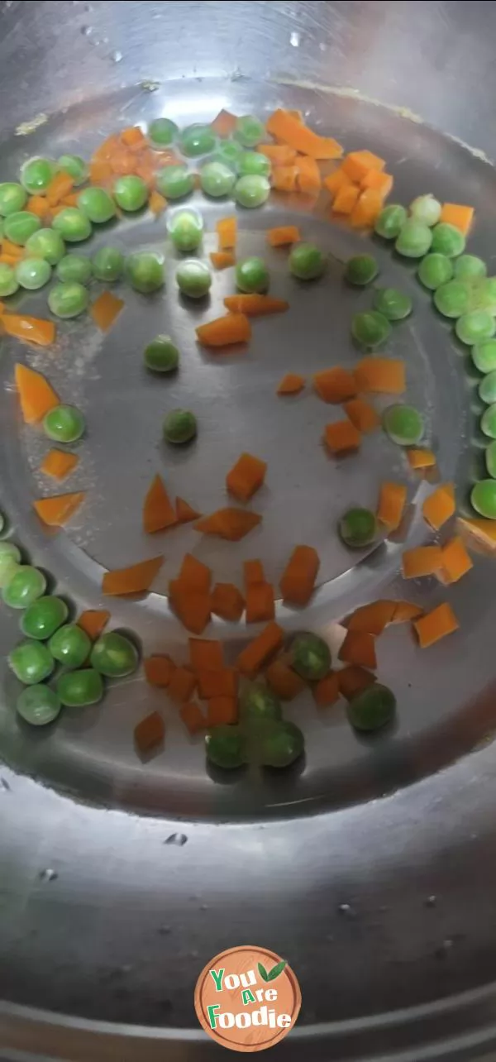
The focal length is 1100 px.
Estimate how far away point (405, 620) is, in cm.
21.5
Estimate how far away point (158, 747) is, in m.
0.207
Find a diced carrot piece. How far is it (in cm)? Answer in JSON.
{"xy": [302, 136], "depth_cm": 25.6}
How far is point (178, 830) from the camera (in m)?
0.200
